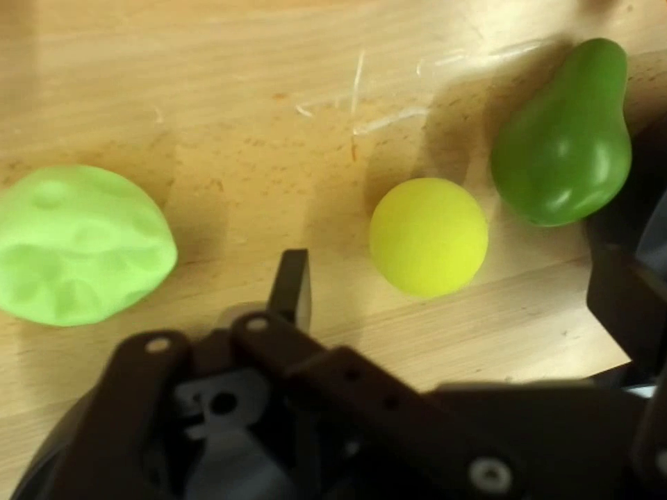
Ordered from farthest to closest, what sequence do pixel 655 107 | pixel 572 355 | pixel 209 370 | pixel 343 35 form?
pixel 572 355 → pixel 655 107 → pixel 343 35 → pixel 209 370

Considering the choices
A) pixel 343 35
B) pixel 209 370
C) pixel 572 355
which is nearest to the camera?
pixel 209 370

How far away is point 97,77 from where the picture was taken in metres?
0.214

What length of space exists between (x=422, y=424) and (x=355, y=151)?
191 mm

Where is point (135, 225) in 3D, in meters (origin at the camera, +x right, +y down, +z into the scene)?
(-0.073, -0.009, 0.197)

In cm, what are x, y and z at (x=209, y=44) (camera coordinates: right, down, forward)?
(-5.1, -8.5, 21.7)

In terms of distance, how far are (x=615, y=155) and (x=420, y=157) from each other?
92 mm

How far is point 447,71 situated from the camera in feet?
0.800

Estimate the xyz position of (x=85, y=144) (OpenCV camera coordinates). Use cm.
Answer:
(-10.3, -4.4, 22.3)

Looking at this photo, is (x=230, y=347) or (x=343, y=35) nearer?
(x=230, y=347)

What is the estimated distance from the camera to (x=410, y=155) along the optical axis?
0.847 ft

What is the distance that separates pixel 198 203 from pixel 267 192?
0.032m

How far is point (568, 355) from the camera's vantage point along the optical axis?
0.350 m

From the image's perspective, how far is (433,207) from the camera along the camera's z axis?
22.9 cm

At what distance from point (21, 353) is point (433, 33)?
9.69 inches

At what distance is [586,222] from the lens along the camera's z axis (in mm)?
302

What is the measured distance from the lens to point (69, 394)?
10.71 inches

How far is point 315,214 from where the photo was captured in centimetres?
26.0

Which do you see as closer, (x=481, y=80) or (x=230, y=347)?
(x=230, y=347)

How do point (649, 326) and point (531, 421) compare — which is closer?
point (531, 421)

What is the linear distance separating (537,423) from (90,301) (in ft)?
0.590

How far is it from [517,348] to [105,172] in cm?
26.7

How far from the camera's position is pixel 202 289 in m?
0.264
